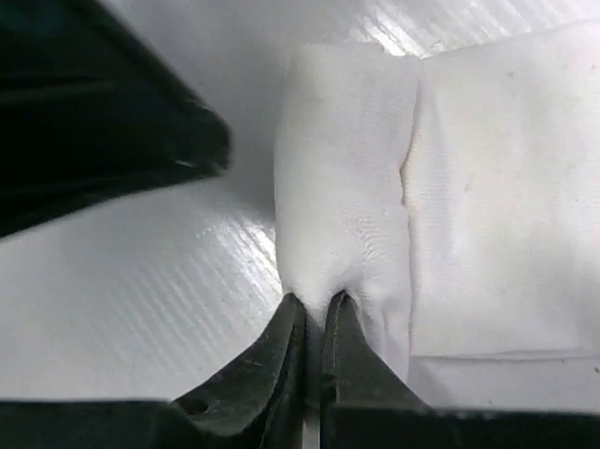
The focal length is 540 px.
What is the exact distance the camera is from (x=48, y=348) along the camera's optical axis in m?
0.203

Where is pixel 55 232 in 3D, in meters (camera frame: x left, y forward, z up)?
(0.088, 0.202, -0.003)

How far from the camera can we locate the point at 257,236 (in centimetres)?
17.8

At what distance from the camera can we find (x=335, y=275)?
13.7cm

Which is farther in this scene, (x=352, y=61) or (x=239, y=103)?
(x=239, y=103)

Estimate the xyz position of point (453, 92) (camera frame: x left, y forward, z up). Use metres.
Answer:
(-0.044, 0.154, 0.038)

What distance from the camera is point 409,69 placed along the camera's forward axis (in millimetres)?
152

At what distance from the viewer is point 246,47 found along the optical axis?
0.179 meters

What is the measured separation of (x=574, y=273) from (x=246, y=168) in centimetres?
10.4

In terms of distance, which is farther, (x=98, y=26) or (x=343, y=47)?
(x=343, y=47)

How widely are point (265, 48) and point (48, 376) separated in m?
0.142

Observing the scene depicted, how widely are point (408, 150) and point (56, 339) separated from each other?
5.67 inches

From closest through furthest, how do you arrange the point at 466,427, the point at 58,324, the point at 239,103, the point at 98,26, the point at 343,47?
the point at 466,427, the point at 98,26, the point at 343,47, the point at 239,103, the point at 58,324

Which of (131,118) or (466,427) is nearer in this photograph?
(466,427)

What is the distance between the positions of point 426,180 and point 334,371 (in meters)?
0.079

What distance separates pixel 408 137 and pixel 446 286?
0.044 meters

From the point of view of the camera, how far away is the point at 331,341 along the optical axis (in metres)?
0.106

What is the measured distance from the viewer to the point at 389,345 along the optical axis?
149mm

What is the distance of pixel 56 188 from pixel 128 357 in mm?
103

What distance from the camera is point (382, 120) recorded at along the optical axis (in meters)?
0.147

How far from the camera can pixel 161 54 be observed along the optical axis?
0.188m

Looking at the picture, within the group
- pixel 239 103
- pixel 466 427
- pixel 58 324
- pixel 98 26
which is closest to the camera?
pixel 466 427

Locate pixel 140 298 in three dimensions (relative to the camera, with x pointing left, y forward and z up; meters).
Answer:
(0.055, 0.191, -0.026)
